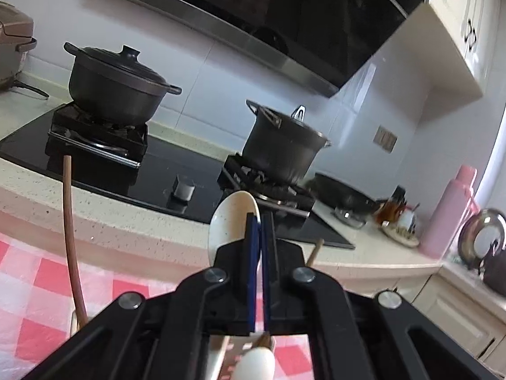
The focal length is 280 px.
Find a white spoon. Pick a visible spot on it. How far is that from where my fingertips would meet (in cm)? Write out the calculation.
Where the fingertips would meet: at (259, 225), depth ≈ 13.1 cm
White spoon: at (232, 217), depth ≈ 14.6 cm
Ahead = object depth − fingertip depth = 14.6 − 13.1 = 1.5 cm
Right of the fingertips ≈ -1.4 cm
Down from the fingertips ≈ 0.0 cm
Total distance = √(ahead² + right² + down²) = √(1.5² + (-1.4)² + 0.0²) = 2.1 cm
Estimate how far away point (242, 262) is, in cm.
9.2
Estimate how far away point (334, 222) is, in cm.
83.0
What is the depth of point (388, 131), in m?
1.32
